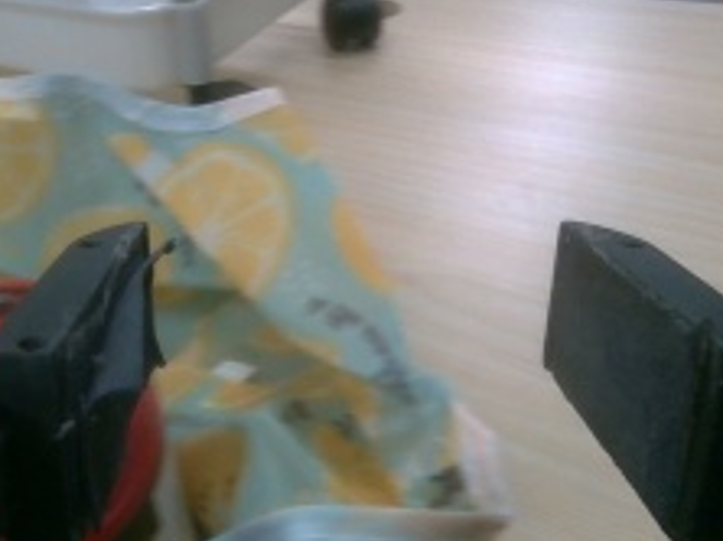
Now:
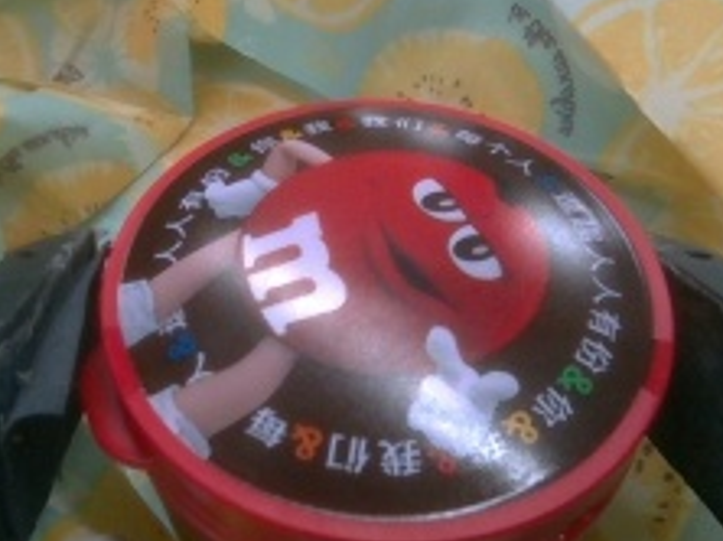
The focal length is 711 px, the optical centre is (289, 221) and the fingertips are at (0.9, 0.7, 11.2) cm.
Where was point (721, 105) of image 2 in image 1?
[236, 231]
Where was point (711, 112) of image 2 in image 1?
[232, 236]
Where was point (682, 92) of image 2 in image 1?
[216, 227]
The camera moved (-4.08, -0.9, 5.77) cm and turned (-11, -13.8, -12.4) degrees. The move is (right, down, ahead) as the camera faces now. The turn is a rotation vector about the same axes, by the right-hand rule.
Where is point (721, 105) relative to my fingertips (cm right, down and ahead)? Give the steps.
Same point in image 1: (236, 231)
Lens distortion: small
With the camera's turn undone = (236, 231) rotated by (11, 13.8, 12.4) degrees = (422, 100)
Parallax in x = 422 − 721 = -299 px
Pixels from centre = 422 − 289 = 133 px
Depth = (focal length × move right − pixels from centre × move ahead) / parallax = (711 × (-4.08) − 133 × 5.77) / (-299) = (-2900.88 − 767.41) / (-299) = -3668.29 / (-299) = 12.3 cm
Right of the camera = (x − centre x) × depth / focal length = (721 − 289) × 12.3 / 711 = 7.5 cm
Down from the camera = (y − centre y) × depth / focal length = (105 − 221) × 12.3 / 711 = -2.0 cm
Offset = (right, down, depth) − fingertips = (7.5, -2.0, 12.3) − (0.9, 0.7, 11.2) = (6.6, -2.7, 1.1) cm
Would the fingertips close on that exact spot? no
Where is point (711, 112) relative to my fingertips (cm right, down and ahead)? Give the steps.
Same point in image 1: (232, 236)
Lens distortion: small
With the camera's turn undone = (232, 236) rotated by (11, 13.8, 12.4) degrees = (417, 104)
Parallax in x = 417 − 711 = -294 px
Pixels from centre = 417 − 289 = 128 px
Depth = (focal length × move right − pixels from centre × move ahead) / parallax = (711 × (-4.08) − 128 × 5.77) / (-294) = (-2900.88 − 738.56) / (-294) = -3639.44 / (-294) = 12.4 cm
Right of the camera = (x − centre x) × depth / focal length = (711 − 289) × 12.4 / 711 = 7.4 cm
Down from the camera = (y − centre y) × depth / focal length = (112 − 221) × 12.4 / 711 = -1.9 cm
Offset = (right, down, depth) − fingertips = (7.4, -1.9, 12.4) − (0.9, 0.7, 11.2) = (6.5, -2.6, 1.2) cm
Would the fingertips close on that exact spot? no
